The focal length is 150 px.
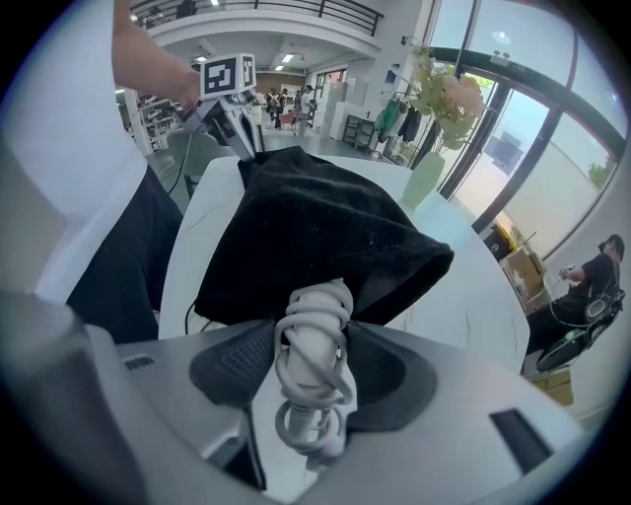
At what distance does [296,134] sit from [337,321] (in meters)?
4.547

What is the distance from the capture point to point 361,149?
124.63 inches

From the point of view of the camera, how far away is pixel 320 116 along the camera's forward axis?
361.6 centimetres

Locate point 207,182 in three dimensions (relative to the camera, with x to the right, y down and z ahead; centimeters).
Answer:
(-20.8, -12.8, 24.5)

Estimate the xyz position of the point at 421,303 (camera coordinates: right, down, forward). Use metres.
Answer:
(0.141, 0.073, 0.162)

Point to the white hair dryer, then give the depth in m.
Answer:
[315,325], 0.082 m

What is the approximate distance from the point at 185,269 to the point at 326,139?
14.321 ft

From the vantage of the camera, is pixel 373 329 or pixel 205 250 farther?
pixel 205 250

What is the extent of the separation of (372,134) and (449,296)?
3.879 m

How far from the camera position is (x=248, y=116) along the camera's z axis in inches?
8.76

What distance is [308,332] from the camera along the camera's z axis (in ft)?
0.266

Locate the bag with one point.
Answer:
(305, 227)

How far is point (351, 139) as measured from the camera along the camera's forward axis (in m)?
3.279

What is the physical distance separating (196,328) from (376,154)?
4034mm

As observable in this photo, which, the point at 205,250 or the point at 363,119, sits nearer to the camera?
the point at 205,250

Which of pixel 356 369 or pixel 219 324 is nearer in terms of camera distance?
pixel 356 369

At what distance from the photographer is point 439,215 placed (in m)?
0.315

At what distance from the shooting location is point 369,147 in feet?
9.842

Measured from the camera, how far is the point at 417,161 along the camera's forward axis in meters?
2.294
